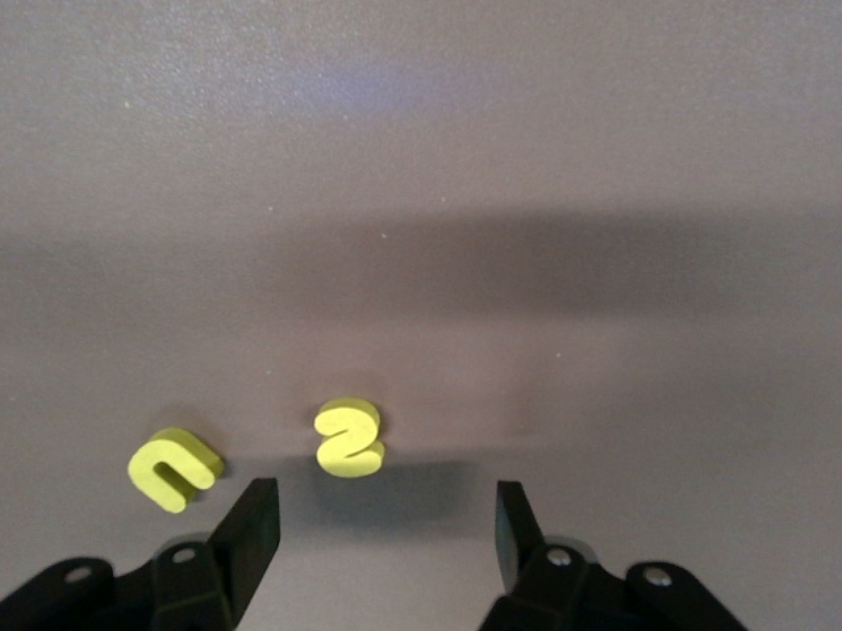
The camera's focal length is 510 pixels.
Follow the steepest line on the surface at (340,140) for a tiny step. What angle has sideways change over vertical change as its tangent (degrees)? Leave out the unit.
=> 90
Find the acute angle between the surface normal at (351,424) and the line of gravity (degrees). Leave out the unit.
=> 4
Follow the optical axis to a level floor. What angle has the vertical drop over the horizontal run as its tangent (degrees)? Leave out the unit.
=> 72
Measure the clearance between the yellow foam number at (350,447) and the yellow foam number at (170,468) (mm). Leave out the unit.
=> 33
